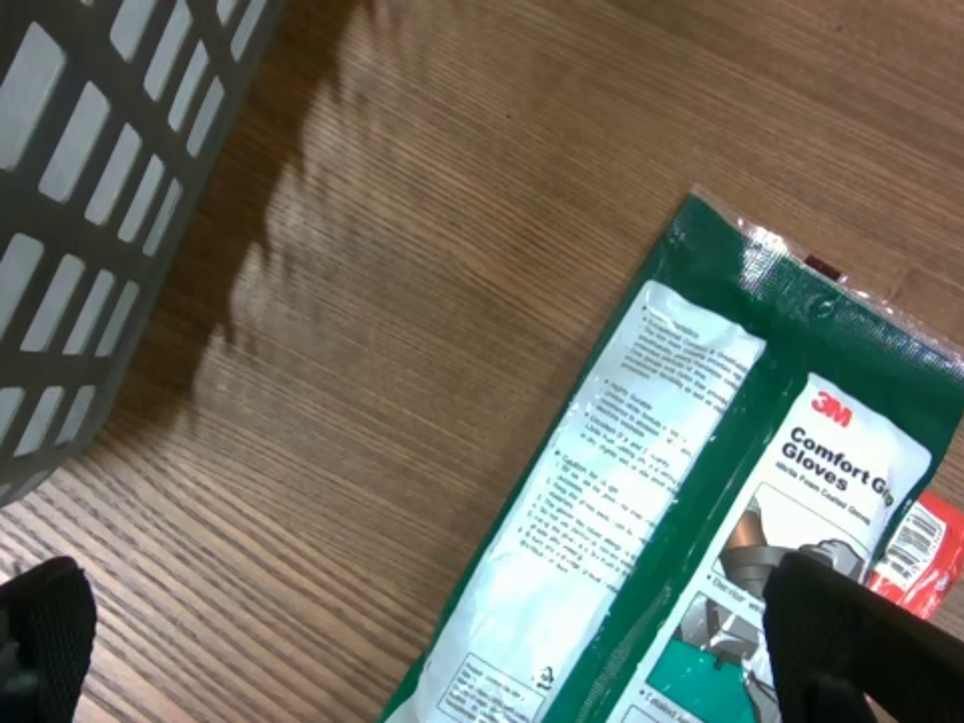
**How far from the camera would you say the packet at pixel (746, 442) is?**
~24.5 centimetres

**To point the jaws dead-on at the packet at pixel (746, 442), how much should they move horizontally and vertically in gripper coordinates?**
11.9 centimetres right, 6.3 centimetres down

